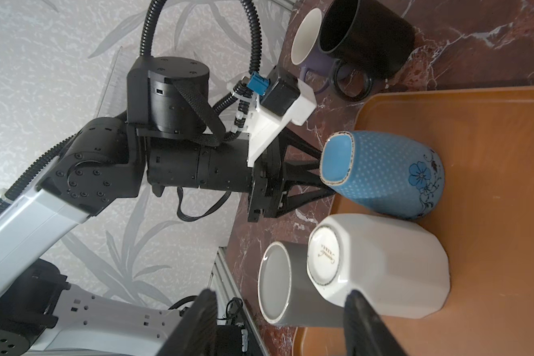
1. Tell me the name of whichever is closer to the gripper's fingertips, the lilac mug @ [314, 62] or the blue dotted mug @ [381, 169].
The blue dotted mug
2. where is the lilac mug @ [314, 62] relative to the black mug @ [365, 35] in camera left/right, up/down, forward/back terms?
Left 1.8 inches, down 0.0 inches, forward 4.1 inches
